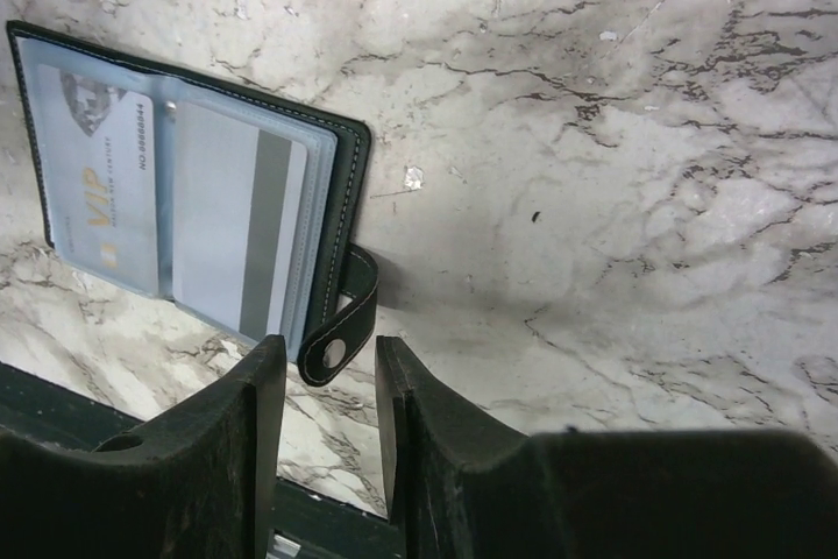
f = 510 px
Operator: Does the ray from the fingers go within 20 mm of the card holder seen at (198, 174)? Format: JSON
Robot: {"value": false}
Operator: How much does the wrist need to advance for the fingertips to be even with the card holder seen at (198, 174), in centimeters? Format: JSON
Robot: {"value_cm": 7}
